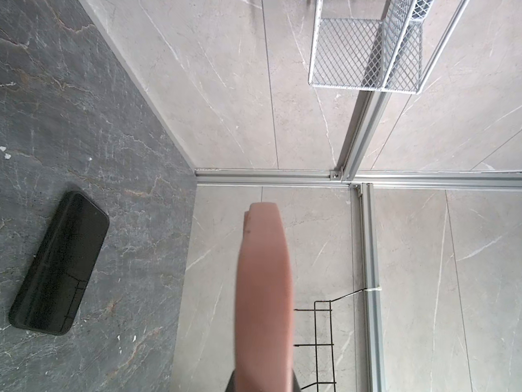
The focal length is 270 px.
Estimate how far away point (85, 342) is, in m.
0.36
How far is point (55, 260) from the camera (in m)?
0.30
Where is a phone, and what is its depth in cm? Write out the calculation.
Location: (47, 303)
Opposite edges: (36, 253), (89, 278)
Size in the image = sqrt((89 - 36)**2 + (278 - 253)**2) = 59 px
True size ~ 6.9 cm
Depth = focal length * true size / size in the image = 270 * 6.9 / 59 = 31.6 cm
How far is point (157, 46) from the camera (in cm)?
42.7
